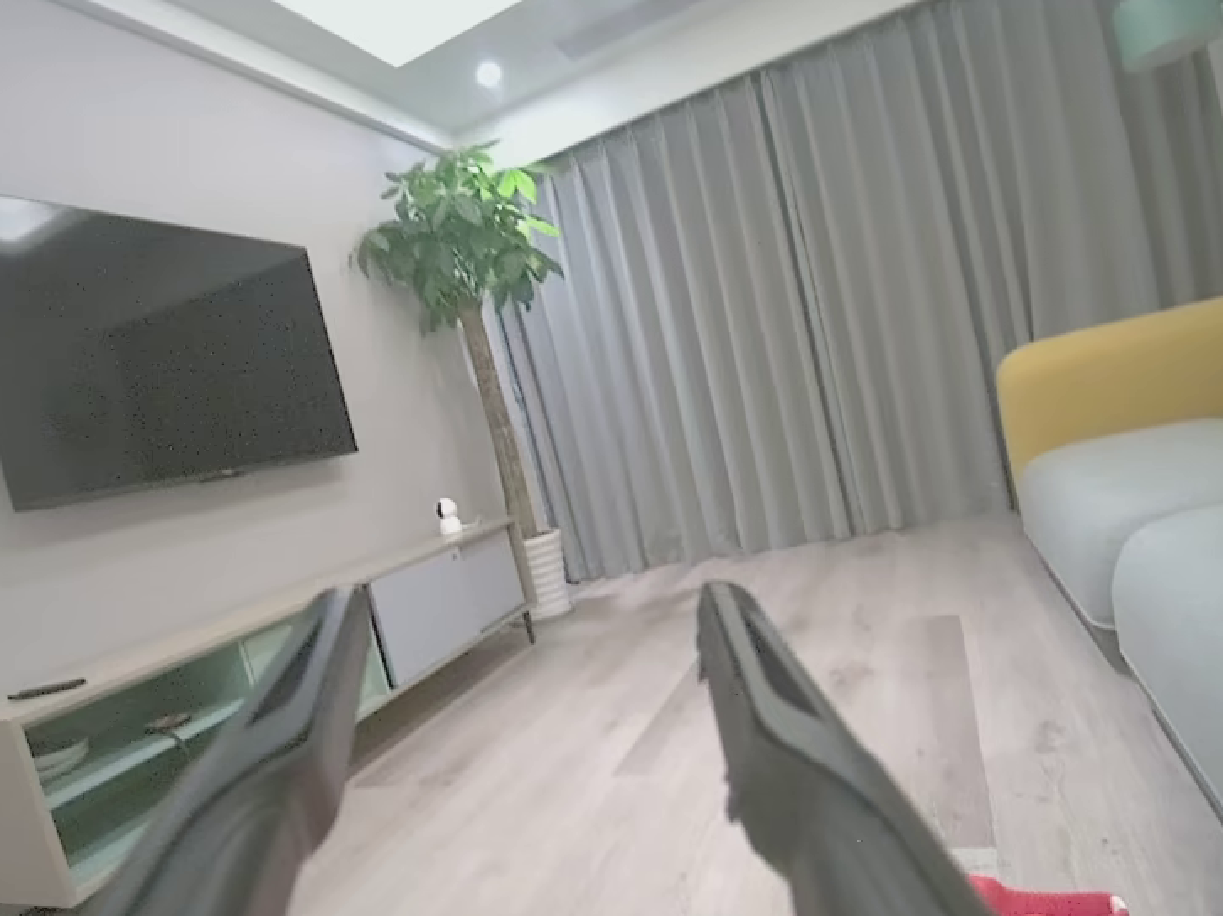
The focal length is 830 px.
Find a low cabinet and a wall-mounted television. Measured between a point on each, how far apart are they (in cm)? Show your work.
Low cabinet: pixel (7, 775), depth ≈ 147.2 cm
Wall-mounted television: pixel (142, 349), depth ≈ 212.6 cm
Offset in the image plane ≈ 93.0 cm
Depth offset = 212.6 - 147.2 = 65.4 cm
Total distance = √(offset in the image plane² + depth offset²) = √(93.0² + 65.4²) = 113.7 cm
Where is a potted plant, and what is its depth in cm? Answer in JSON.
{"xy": [462, 238], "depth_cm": 318.3}
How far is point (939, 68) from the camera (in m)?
3.256
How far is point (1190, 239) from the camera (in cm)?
303.0
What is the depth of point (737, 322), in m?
3.769
